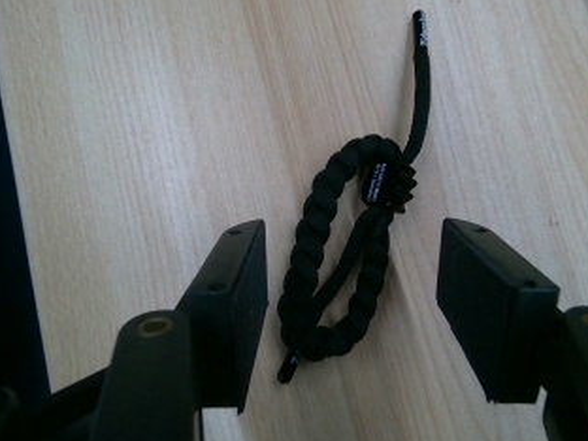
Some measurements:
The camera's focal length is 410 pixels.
**Question:** Between the point at 129,285 and the point at 228,178, how far is it?
[A] 4cm
[B] 3cm
**Answer:** A

**Question:** Say the depth of the point at 219,417.
[A] 12cm
[B] 24cm
[C] 46cm
**Answer:** A

**Question:** So is the point at 129,285 further from the camera than 20cm, would you say?
[A] Yes
[B] No
**Answer:** B

**Question:** Give an estimate of the distance between the point at 332,355 and the point at 204,228.
[A] 5cm
[B] 9cm
[C] 3cm
**Answer:** A

**Question:** Please give distance of the point at 219,417 from the point at 247,164.
[A] 1cm
[B] 4cm
[C] 2cm
[D] 8cm
**Answer:** D

